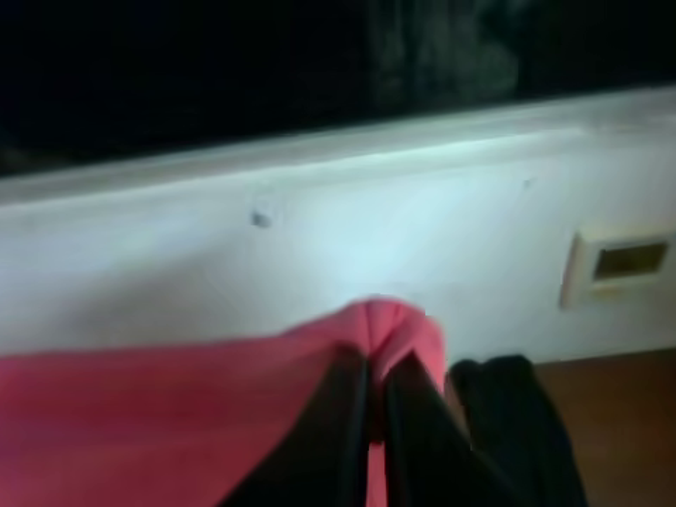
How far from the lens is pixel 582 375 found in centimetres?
64.2

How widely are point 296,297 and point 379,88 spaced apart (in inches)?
10.38

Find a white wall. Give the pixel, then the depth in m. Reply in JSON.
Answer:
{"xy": [352, 241], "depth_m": 0.504}

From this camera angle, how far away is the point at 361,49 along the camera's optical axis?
442 millimetres

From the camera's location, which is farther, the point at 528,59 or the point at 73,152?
the point at 73,152

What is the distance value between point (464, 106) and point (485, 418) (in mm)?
408

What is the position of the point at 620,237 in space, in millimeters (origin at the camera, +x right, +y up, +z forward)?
(317, 18, 485)

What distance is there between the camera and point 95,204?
18.79 inches

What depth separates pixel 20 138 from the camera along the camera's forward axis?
492 mm

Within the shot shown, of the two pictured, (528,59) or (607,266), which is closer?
(528,59)

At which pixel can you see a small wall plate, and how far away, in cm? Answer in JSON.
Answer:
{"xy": [626, 261], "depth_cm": 50.5}

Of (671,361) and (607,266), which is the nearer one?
(607,266)

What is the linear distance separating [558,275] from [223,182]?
0.401 m

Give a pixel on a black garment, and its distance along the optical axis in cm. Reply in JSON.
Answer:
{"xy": [516, 409], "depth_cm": 59.5}

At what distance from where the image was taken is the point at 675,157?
1.396 ft

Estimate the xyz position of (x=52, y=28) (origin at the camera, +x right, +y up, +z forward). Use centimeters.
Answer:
(-25.5, 20.2, 42.9)

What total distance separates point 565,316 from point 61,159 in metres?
0.631

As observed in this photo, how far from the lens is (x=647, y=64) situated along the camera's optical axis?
43.7 centimetres

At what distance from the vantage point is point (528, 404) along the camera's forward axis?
59.3 centimetres

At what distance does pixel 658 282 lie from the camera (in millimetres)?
533
